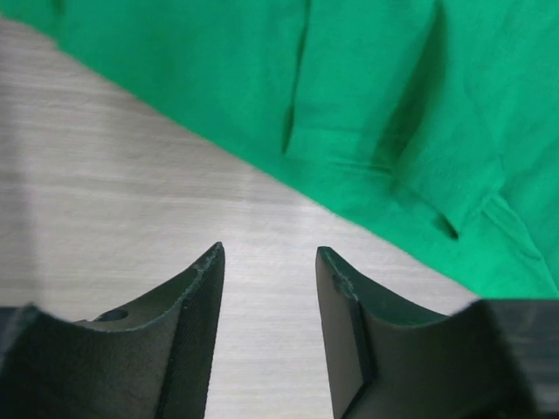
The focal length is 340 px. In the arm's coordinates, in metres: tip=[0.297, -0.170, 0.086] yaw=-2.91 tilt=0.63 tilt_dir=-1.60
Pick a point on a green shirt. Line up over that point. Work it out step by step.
Green shirt: pixel (393, 105)
Spot straight below the gripper: (252, 210)
Gap right in the picture ≈ 0.086 m
Gap up in the picture ≈ 0.064 m
Picture right, in the arm's axes = (cos(yaw), sin(yaw)) = (cos(-2.91), sin(-2.91)) = (-0.973, -0.230)
Picture up, in the arm's axes = (-sin(yaw), cos(yaw)) = (0.230, -0.973)
Move = gap right × picture right + gap up × picture up = 0.086 × (-0.973, -0.230) + 0.064 × (0.230, -0.973) = (-0.069, -0.082) m
Goal = tip + move = (0.297, -0.170) + (-0.069, -0.082) = (0.228, -0.252) m
Distance to move = √((-0.069)² + (-0.082)²) = 0.107 m
Lined up already (within 0.02 m)? 0.107 ≥ 0.02, so no
